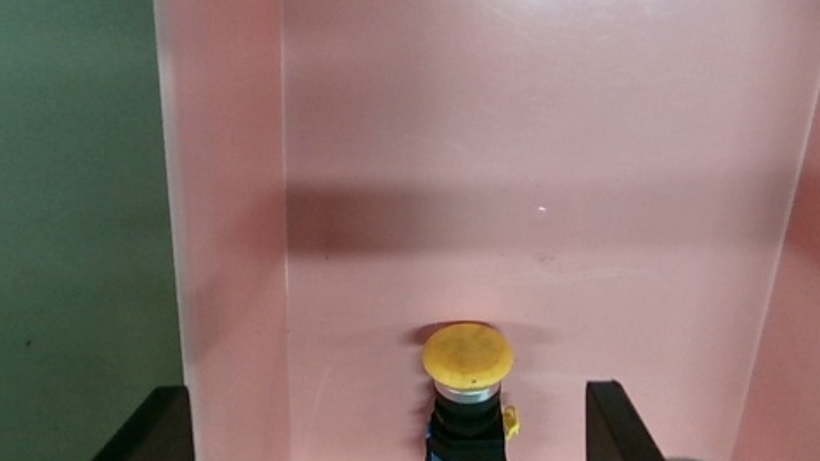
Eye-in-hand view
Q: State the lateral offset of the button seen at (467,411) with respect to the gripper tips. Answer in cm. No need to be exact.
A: Estimate: 3 centimetres to the right.
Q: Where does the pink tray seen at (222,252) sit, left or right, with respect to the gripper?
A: Hmm, left.
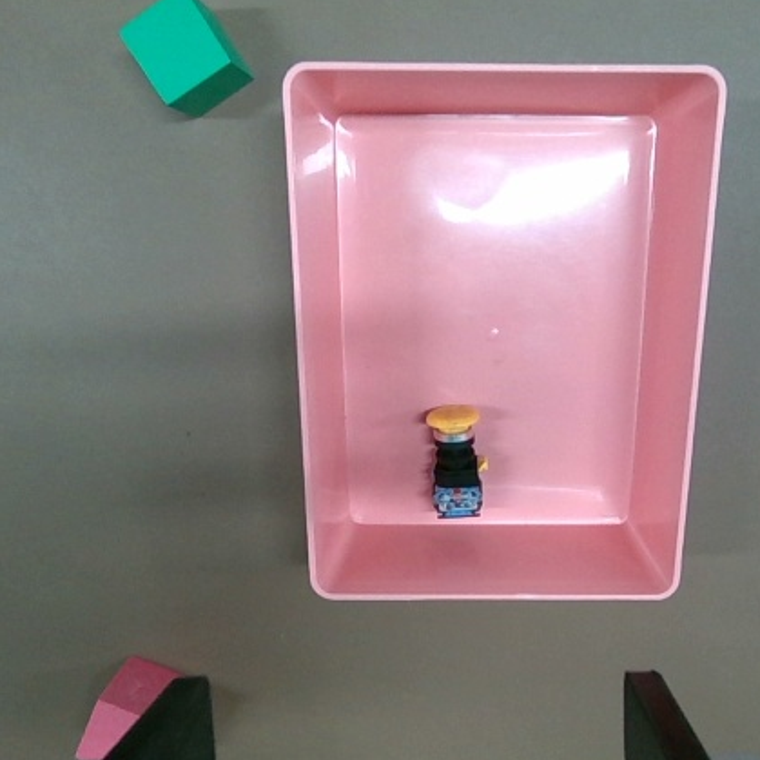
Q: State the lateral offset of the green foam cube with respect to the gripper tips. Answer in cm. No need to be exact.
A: Estimate: 15 centimetres to the left.
